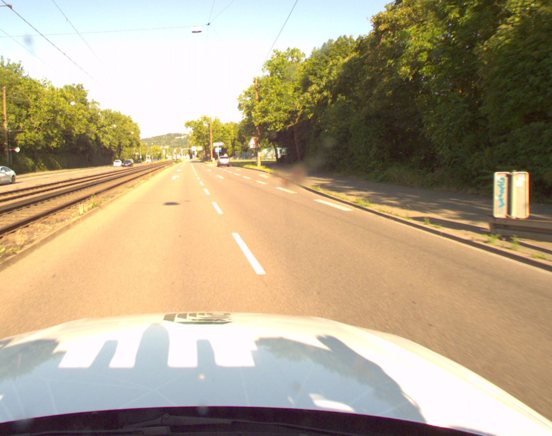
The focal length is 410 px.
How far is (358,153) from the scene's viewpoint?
995 inches

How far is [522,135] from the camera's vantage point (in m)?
12.0

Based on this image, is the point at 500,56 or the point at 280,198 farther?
the point at 280,198

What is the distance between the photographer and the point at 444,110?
16327 millimetres

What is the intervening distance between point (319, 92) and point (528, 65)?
954 inches

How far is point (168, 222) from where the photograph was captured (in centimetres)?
931

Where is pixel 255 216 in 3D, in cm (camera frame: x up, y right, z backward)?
(3, -57, -1030)

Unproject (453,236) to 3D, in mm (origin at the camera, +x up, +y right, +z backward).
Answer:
(-248, 3012, -8191)

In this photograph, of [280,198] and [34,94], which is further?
[34,94]

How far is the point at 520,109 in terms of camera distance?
1203 centimetres

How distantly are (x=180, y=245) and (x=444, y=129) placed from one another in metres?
12.9

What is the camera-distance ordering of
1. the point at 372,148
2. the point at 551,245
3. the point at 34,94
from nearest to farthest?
the point at 551,245
the point at 372,148
the point at 34,94

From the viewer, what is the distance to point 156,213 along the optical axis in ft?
35.5

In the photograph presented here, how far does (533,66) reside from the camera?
36.0ft

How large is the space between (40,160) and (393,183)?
5967 centimetres

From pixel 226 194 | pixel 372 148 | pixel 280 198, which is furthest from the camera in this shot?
pixel 372 148

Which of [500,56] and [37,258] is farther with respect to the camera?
[500,56]

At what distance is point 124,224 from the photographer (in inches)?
349

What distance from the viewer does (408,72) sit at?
20.8 meters

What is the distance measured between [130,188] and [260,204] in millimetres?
7880

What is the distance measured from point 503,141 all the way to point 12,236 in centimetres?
1246

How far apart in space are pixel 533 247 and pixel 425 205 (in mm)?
4761

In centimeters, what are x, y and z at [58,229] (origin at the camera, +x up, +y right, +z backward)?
(-28, -438, -772)
